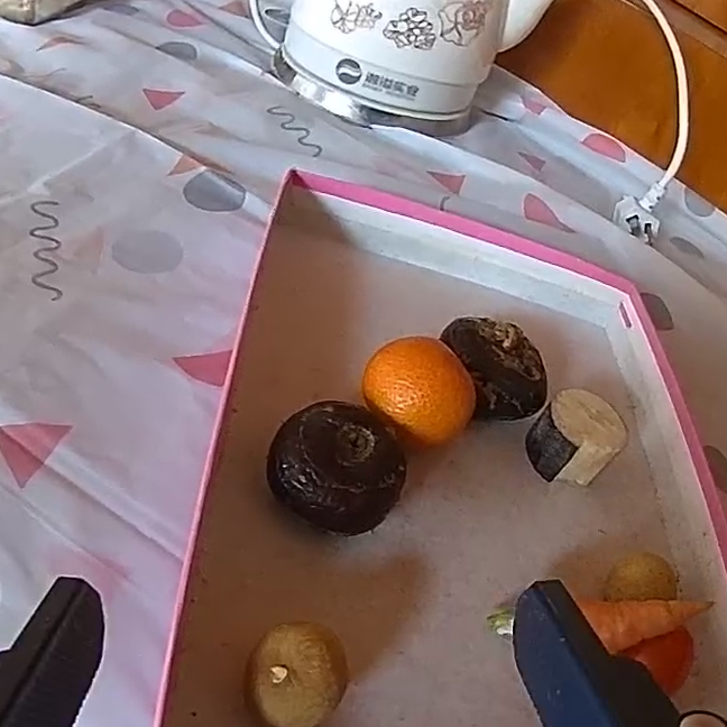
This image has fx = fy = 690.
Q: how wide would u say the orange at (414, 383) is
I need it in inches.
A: 1.5 inches.
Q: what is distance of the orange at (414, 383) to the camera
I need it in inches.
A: 8.6 inches.
